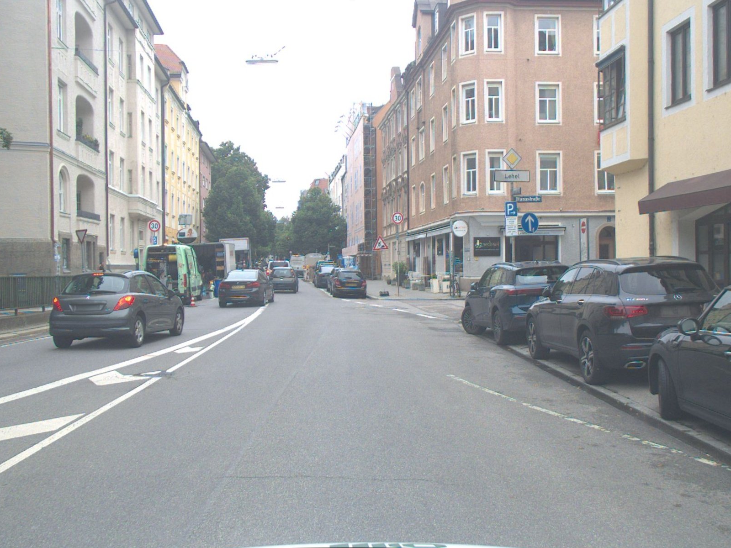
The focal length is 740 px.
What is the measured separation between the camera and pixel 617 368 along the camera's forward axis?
971 cm

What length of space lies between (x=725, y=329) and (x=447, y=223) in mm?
35966

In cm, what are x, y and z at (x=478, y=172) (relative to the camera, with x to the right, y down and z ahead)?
(566, -483, 3705)

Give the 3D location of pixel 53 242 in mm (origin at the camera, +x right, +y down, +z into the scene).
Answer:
(-13613, -1306, 31838)

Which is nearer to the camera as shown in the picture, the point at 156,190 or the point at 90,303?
the point at 90,303

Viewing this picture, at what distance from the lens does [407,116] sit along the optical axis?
57341mm

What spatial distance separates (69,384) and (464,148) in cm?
3009

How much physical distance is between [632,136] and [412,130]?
114 ft

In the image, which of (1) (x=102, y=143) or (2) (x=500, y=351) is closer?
(2) (x=500, y=351)

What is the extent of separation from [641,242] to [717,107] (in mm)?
4675

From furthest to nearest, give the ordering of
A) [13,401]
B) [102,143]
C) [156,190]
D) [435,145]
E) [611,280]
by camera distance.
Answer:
[156,190] > [435,145] > [102,143] > [611,280] > [13,401]

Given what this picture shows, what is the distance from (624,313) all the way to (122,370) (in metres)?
7.34

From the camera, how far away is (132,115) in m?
47.7

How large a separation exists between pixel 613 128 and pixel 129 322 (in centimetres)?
1452

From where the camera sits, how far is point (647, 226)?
20.1 metres

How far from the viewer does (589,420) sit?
7621 millimetres

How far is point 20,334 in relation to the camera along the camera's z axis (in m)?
17.8

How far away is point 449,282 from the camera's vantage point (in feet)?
126

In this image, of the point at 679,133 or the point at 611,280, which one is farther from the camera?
the point at 679,133

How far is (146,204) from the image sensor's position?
50.3m

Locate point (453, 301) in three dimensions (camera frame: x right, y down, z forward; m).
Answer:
(3.91, 1.14, 32.76)

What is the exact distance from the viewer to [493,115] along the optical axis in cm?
3708

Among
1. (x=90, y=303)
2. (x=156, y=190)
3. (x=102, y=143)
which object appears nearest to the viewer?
(x=90, y=303)
